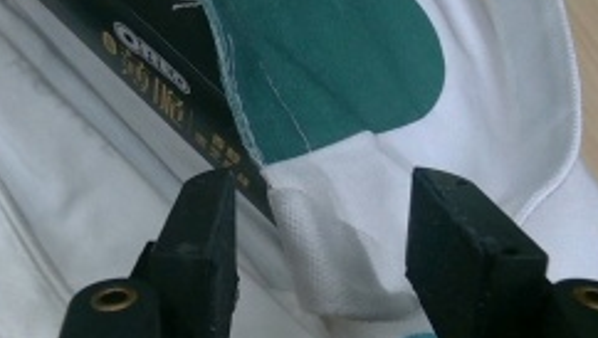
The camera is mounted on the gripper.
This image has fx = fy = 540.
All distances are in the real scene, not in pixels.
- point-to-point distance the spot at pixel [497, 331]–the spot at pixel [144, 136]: 18cm
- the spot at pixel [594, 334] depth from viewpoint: 6cm
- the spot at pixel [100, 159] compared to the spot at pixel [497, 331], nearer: The spot at pixel [497, 331]
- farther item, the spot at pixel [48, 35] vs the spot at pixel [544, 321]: The spot at pixel [48, 35]
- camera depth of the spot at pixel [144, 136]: 23cm
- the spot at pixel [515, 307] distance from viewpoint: 7cm
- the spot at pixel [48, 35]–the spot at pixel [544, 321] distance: 24cm
